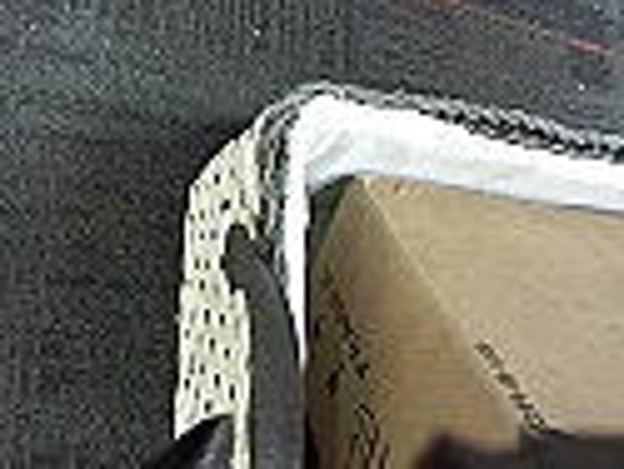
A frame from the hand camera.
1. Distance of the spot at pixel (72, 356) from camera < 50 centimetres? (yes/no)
Yes.
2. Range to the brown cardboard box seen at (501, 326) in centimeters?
18.3 centimetres.
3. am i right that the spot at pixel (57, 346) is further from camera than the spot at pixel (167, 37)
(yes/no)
No.
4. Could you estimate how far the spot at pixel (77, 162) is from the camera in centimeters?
30.7 centimetres.
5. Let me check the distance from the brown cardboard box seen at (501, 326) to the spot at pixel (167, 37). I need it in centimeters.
31.4 centimetres.
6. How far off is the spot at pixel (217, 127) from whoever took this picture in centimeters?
35.4 centimetres.
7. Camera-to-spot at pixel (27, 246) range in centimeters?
28.6 centimetres.
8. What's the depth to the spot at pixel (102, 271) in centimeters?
30.4 centimetres.
